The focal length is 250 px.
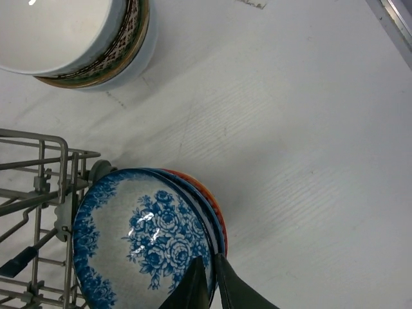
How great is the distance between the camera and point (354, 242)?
242mm

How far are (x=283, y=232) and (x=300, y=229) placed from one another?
0.02 meters

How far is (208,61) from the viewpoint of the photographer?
0.739 ft

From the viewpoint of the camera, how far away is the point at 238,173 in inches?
9.41

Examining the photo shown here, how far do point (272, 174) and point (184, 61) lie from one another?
0.13 meters

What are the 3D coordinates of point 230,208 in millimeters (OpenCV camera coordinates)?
(19, 49, 248)

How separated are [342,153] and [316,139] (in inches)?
1.07

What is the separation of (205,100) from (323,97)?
4.14 inches

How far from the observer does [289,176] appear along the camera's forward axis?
23.6 cm

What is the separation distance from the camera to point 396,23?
0.688 feet

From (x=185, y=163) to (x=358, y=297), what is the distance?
0.22 metres

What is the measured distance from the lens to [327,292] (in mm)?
256

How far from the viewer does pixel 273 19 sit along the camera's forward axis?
216 millimetres

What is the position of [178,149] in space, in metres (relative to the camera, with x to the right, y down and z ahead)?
(-0.031, -0.009, 0.241)

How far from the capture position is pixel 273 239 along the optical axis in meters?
0.25

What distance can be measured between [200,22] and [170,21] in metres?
0.03

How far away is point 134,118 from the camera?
0.24 meters

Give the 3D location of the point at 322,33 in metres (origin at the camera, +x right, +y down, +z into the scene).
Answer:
(0.096, -0.107, 0.216)
